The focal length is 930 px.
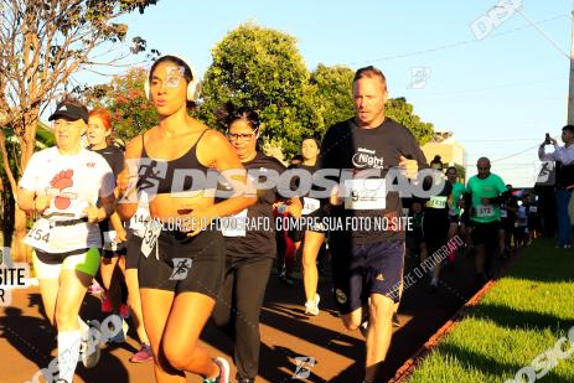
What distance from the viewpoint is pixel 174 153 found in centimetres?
520

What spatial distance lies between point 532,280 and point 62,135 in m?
8.57

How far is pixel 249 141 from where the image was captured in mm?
8120

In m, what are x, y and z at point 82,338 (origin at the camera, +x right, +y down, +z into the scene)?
(-1.50, 1.08, 6.83)

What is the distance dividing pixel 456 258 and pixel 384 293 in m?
16.9

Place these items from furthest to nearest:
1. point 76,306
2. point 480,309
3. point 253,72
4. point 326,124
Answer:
1. point 326,124
2. point 253,72
3. point 480,309
4. point 76,306

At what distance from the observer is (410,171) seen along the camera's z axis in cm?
666

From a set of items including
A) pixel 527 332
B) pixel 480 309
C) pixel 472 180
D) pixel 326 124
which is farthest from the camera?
pixel 326 124

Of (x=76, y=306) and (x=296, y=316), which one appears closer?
(x=76, y=306)

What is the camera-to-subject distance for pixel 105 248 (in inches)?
354

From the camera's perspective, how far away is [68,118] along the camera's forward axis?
22.1 feet

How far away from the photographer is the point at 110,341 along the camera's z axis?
9.39 meters

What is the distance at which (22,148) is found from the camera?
21.5m

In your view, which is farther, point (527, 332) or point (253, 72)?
point (253, 72)

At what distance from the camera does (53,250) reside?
6.75 metres

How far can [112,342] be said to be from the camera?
9.36m

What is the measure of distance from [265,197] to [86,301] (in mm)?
6556

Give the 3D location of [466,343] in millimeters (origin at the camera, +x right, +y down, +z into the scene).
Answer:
(1463, 1241, 7570)

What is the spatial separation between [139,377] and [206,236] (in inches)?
113

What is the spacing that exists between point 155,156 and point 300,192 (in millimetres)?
7025

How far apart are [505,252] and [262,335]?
11751mm

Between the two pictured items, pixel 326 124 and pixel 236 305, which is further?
pixel 326 124

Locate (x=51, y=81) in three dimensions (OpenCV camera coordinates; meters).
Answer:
(-5.33, -2.49, 21.22)
